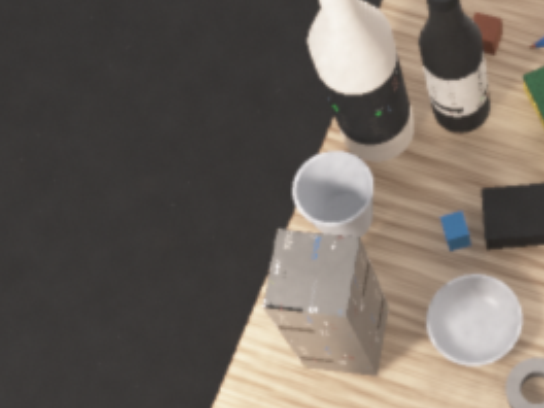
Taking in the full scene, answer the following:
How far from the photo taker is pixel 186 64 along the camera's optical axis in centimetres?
222.6

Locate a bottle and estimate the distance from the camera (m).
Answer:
(359,66), 1.196 m

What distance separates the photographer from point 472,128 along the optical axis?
1357 mm

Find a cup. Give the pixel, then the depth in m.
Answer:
(334,194), 1.358 m

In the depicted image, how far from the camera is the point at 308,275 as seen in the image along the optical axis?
44.57 inches

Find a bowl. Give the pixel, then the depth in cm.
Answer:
(474, 320), 127.9 cm

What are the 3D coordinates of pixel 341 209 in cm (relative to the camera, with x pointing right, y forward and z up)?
(6.9, 135.4, -0.5)

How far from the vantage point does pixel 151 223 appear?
212.9 cm

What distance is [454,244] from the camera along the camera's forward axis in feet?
4.266

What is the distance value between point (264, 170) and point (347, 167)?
2.669ft

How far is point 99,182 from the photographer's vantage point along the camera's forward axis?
2.175 metres

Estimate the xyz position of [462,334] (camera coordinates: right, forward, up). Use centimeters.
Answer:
(18.3, 127.6, -12.6)

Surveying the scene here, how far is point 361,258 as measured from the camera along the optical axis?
3.775 ft

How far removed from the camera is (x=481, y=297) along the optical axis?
50.59 inches
